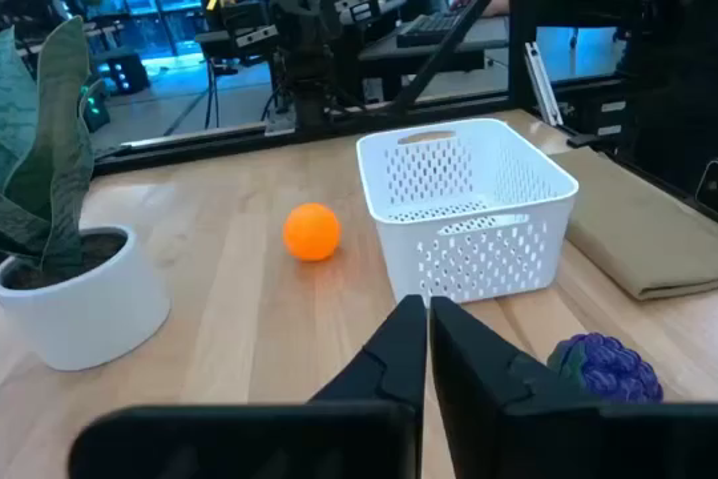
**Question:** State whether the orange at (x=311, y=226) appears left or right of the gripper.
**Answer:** left

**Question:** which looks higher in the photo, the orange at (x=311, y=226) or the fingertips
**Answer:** the orange at (x=311, y=226)

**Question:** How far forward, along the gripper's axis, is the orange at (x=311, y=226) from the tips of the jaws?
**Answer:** about 274mm

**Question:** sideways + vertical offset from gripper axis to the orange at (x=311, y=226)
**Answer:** left by 82mm, down by 63mm

